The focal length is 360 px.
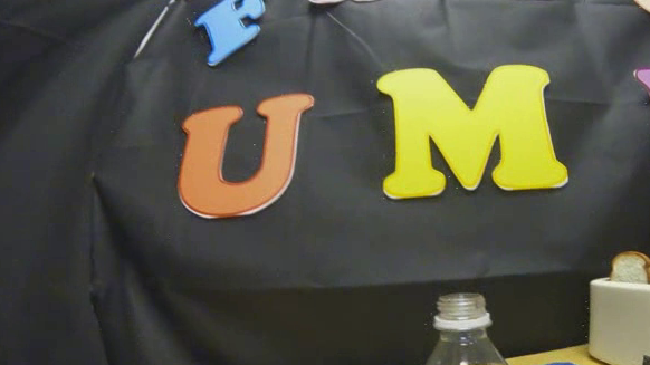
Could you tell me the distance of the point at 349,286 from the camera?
1.830 ft

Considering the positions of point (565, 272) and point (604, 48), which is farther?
point (604, 48)

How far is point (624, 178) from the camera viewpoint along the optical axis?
49.8 cm

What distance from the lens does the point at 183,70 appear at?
851 millimetres

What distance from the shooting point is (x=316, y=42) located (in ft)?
2.548

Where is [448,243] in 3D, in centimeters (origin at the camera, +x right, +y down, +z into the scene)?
(19.8, 11.0, 54.2)

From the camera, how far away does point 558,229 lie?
50.3 centimetres

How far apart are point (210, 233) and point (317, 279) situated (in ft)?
0.772

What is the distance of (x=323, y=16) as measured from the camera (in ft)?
2.653

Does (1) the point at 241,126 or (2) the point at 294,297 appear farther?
(1) the point at 241,126

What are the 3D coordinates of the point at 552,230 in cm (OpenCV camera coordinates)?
(37.8, 7.9, 50.6)

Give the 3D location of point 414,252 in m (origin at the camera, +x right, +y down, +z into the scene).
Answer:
(0.144, 0.128, 0.550)

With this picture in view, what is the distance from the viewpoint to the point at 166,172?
73.2cm

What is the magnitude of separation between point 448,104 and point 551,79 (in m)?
0.236

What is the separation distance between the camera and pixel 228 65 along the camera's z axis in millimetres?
822

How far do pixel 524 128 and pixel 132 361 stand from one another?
0.973m

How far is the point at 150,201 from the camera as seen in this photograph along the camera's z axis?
2.332ft

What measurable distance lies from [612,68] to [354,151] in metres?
0.619

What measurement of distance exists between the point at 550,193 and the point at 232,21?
93.3 centimetres

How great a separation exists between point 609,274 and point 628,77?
517 mm

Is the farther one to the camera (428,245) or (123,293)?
(123,293)
